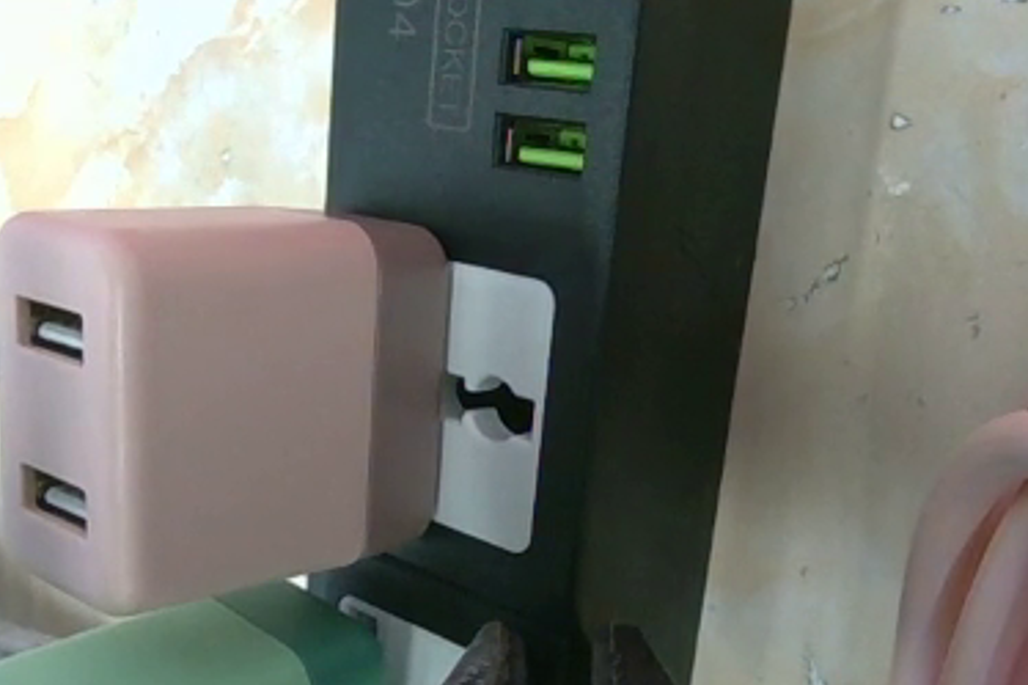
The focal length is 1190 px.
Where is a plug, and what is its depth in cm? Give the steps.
Position in the image: (224, 334)
Opposite edges: (1, 411), (443, 411)
Span in pixels = 443 - 1 = 442 px
Actual span ≈ 4.8 cm
Distance = focal length × actual span / span in pixels = 1190 × 4.8 / 442 = 12.9 cm
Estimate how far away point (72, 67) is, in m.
0.241
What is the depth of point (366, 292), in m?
0.133
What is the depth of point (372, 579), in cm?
15.6
